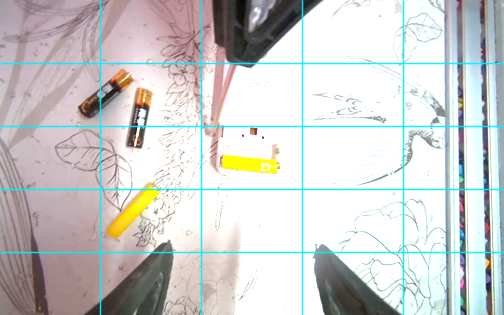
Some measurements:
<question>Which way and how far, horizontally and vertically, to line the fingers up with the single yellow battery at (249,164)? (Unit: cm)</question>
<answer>Right: 0.7 cm, up: 1.9 cm</answer>
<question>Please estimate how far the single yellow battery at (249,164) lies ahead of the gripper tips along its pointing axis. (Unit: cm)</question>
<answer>5.7 cm</answer>
